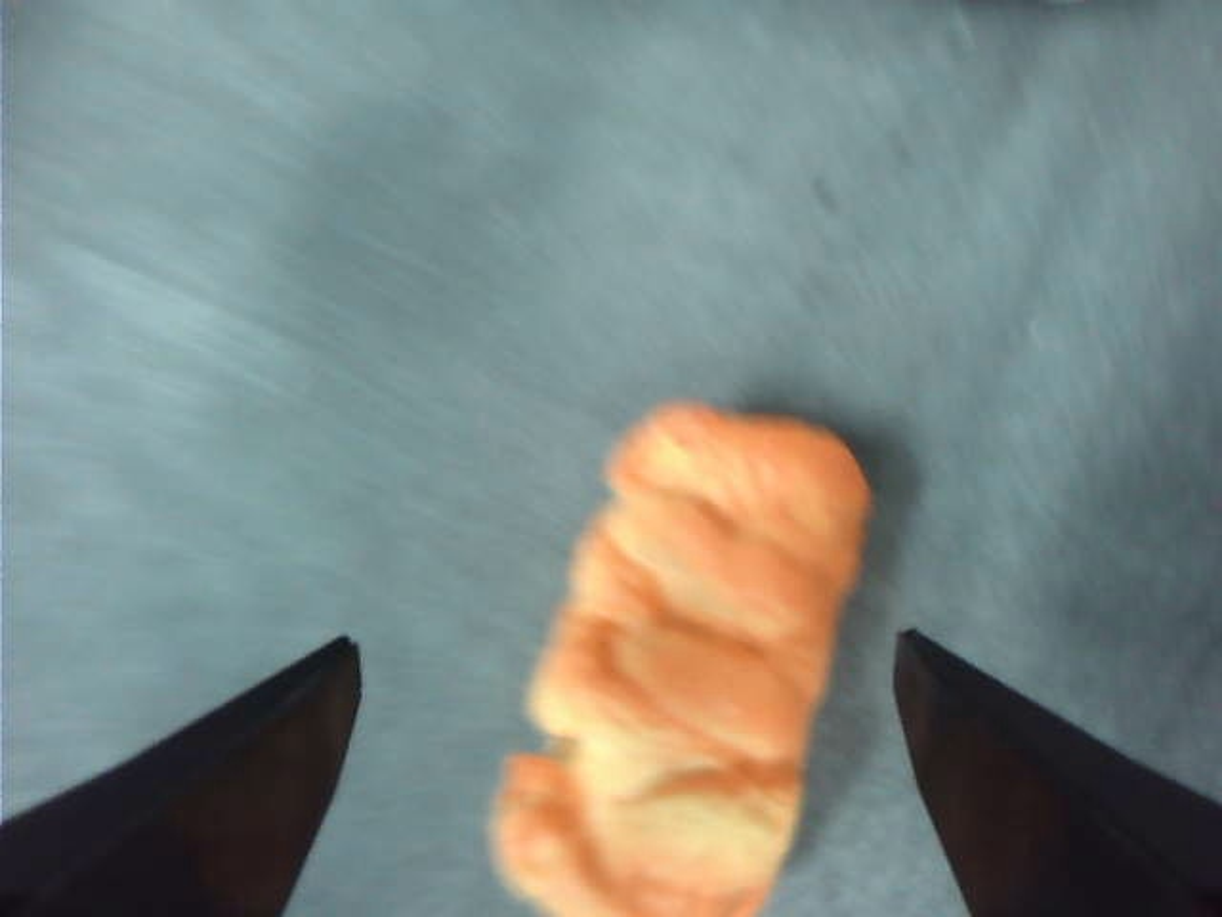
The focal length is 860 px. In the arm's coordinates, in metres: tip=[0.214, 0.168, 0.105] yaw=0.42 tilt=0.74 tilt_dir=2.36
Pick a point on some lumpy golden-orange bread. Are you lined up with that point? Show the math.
Lumpy golden-orange bread: at (676, 692)
Spot straight below the gripper: (706, 681)
Gap right in the picture ≈ -0.006 m
Gap up in the picture ≈ -0.002 m
Picture right, in the arm's axes = (cos(yaw), sin(yaw)) = (cos(0.42), sin(0.42)) = (0.913, 0.408)
Picture up, in the arm's axes = (-sin(yaw), cos(yaw)) = (-0.408, 0.913)
Move = gap right × picture right + gap up × picture up = -0.006 × (0.913, 0.408) + (-0.002) × (-0.408, 0.913) = (-0.005, -0.004) m
Target = tip + move = (0.214, 0.168) + (-0.005, -0.004) = (0.209, 0.164) m
Length of the move = √((-0.005)² + (-0.004)²) = 0.006 m
Lined up (within 0.02 m)? 0.006 < 0.02, so yes
